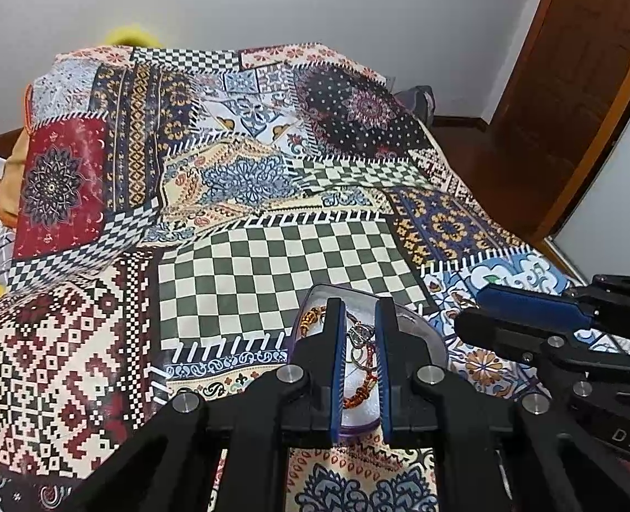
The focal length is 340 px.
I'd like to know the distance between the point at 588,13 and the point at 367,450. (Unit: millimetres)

2053 mm.

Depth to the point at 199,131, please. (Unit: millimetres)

445 mm.

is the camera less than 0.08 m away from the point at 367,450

No.

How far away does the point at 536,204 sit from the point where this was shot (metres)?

1.54 m.

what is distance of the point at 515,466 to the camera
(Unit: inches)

2 in.

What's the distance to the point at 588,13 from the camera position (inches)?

38 in.

